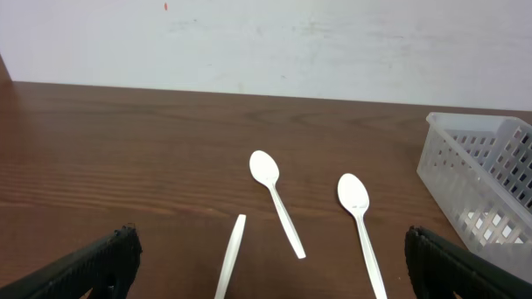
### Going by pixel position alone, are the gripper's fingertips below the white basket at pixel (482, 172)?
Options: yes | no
yes

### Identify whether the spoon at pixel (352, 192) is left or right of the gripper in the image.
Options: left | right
right

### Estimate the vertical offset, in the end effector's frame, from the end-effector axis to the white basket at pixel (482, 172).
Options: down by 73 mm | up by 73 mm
down by 73 mm

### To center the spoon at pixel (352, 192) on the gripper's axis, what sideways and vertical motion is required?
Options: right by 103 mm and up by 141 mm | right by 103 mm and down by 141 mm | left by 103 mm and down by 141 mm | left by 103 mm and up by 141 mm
right by 103 mm and down by 141 mm

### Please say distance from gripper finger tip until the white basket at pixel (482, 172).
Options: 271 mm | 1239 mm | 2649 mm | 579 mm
271 mm

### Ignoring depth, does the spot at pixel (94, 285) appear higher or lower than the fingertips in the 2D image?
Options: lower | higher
lower

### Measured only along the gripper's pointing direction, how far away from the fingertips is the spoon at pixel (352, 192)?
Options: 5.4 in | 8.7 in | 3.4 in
8.7 in

